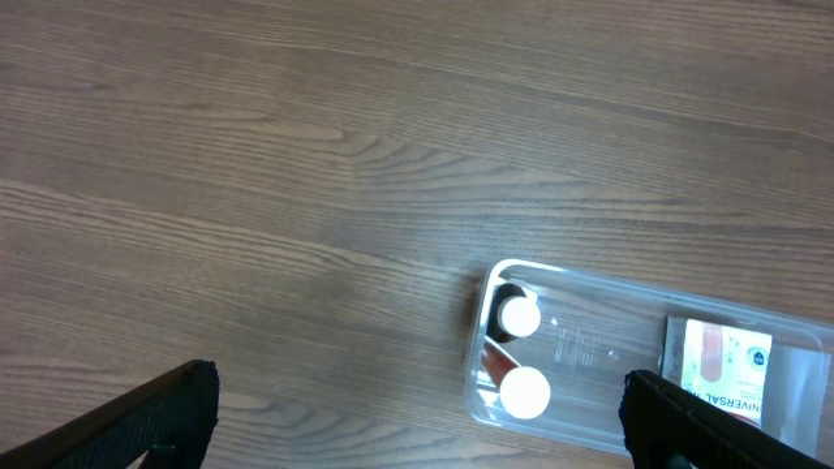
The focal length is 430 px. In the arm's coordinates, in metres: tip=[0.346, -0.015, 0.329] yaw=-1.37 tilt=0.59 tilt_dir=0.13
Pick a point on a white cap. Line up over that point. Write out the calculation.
White cap: at (525, 386)
Where the gripper would land: (400, 312)
Offset right in the image ≈ 0.084 m
Offset up in the image ≈ -0.043 m
Image right, in the arm's axes = (cos(yaw), sin(yaw)) = (cos(-1.37), sin(-1.37)) = (0.199, -0.980)
Image up, in the arm's axes = (-sin(yaw), cos(yaw)) = (0.980, 0.199)
Move = offset right × image right + offset up × image up = 0.084 × (0.199, -0.980) + (-0.043) × (0.980, 0.199) = (-0.025, -0.091) m
Target = tip + move = (0.346, -0.015) + (-0.025, -0.091) = (0.321, -0.106) m
Distance to move = √((-0.025)² + (-0.091)²) = 0.094 m
Lined up before moving (within 0.02 m)? 0.094 ≥ 0.02, so no
